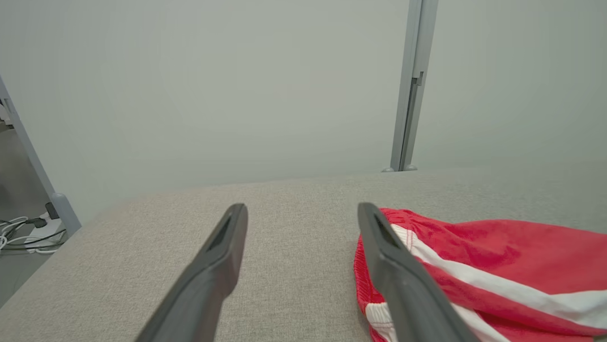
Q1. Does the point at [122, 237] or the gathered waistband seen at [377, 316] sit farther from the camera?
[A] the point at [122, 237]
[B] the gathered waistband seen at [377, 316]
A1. A

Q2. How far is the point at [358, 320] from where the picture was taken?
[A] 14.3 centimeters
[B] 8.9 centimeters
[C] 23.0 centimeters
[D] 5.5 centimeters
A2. C

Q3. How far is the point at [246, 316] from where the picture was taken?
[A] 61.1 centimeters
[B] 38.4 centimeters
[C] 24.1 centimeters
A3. C

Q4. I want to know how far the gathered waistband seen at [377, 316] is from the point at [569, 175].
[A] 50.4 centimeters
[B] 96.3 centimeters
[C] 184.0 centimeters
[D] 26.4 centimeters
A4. A

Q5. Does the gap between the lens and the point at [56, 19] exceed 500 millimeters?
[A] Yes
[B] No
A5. A

